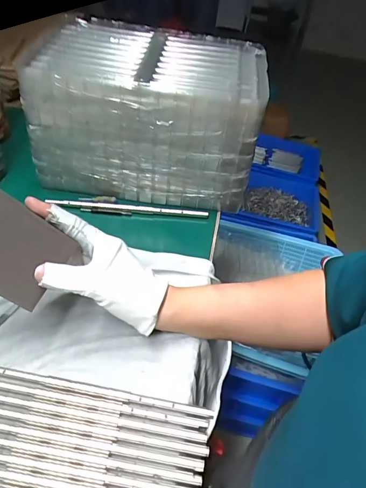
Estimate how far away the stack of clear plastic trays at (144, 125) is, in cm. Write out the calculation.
Edges: (20, 93), (269, 93)
Actual span ≈ 33.5 cm
Span in the image = 269 − 20 = 249 px
Focal length ≈ 370 px
Distance from the camera = focal length × actual span ÷ span in the image = 370 × 33.5 ÷ 249 = 49.8 cm
